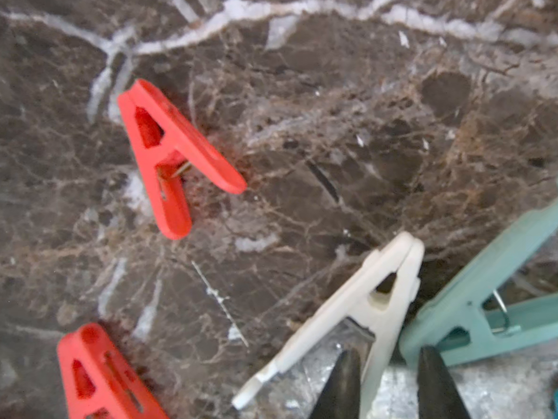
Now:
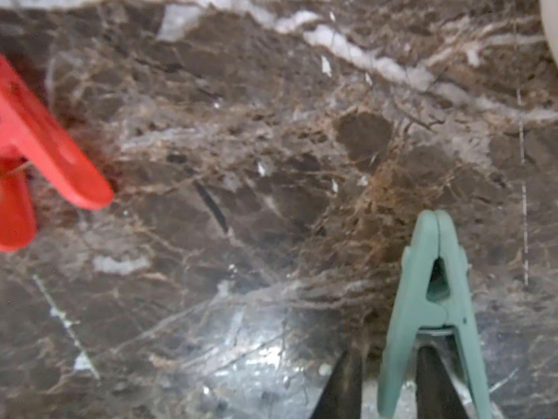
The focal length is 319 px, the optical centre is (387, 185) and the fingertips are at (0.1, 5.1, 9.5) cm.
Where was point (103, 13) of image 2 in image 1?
[224, 38]
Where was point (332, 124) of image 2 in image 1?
[415, 89]
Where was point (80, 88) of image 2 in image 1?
[213, 101]
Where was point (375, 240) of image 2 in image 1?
[469, 187]
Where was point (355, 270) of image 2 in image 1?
[454, 220]
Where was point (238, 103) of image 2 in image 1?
[335, 87]
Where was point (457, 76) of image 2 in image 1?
[525, 20]
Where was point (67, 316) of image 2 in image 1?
[219, 293]
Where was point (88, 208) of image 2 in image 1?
[232, 194]
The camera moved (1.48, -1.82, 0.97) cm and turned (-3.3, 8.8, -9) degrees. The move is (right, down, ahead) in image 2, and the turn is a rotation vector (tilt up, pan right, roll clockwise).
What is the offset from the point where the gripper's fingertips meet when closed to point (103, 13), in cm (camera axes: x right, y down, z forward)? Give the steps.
Match in image 1: (224, 38)
Lens distortion: small
Corrected for the turn = (224, 38) rotated by (3.3, -8.8, 9) degrees = (181, -31)
Shift in x = 181 - 103 = 78 px
Pixels from centre = 181 - 387 = -206 px
Depth = (focal length * move right - pixels from centre * move ahead) / shift = (319 * 1.48 - (-206) * 0.97) / 78 = (472.12 - (-199.82)) / 78 = 671.94 / 78 = 8.6 cm
Right of the camera ~ -7.7 cm
Down from the camera ~ -4.3 cm
From the fingertips = (right, down, depth) - fingertips = (-7.7, -4.3, 8.6) - (0.1, 5.1, 9.5) = (-7.8, -9.4, -0.9) cm
Between the fingers? no
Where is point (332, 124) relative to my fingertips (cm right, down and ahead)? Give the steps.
Match in image 1: (415, 89)
Lens distortion: small
Corrected for the turn = (415, 89) rotated by (3.3, -8.8, 9) degrees = (383, 71)
Shift in y = 71 - 124 = -53 px
Pixels from centre = 71 - 185 = -114 px
Depth = (focal length * move down - pixels from centre * move ahead) / shift = (319 * (-1.82) - (-114) * 0.97) / (-53) = (-580.58 - (-110.58)) / (-53) = -470 / (-53) = 8.9 cm
Right of the camera = (x - centre x) * depth / focal length = (332 - 387) * 8.9 / 319 = -1.5 cm
Down from the camera = (y - centre y) * depth / focal length = (124 - 185) * 8.9 / 319 = -1.7 cm
From the fingertips = (right, down, depth) - fingertips = (-1.5, -1.7, 8.9) - (0.1, 5.1, 9.5) = (-1.6, -6.8, -0.6) cm
Between the fingers? no
